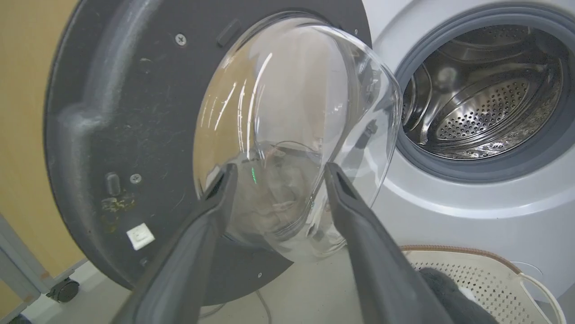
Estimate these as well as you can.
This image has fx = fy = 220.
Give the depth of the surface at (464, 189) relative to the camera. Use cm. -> Roughly 48.0 centimeters.
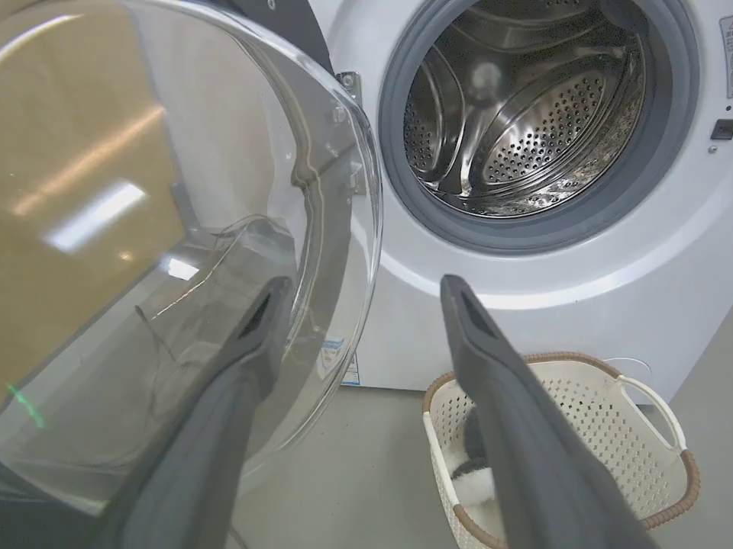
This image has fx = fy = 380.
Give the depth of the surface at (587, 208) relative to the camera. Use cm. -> Roughly 46.6 centimeters.
